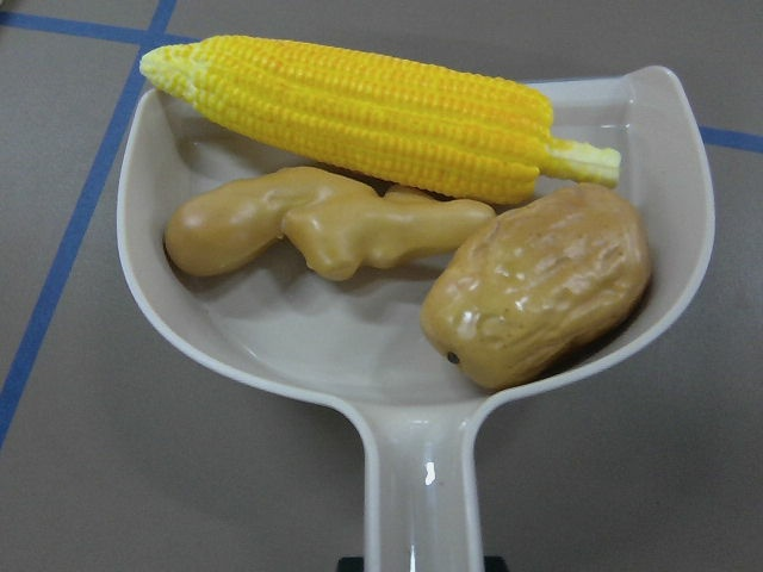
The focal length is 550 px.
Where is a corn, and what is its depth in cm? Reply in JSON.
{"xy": [425, 125], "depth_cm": 22.1}
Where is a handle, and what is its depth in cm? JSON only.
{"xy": [422, 511], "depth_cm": 15.6}
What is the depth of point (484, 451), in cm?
24.0
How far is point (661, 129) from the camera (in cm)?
23.9
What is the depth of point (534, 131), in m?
0.221
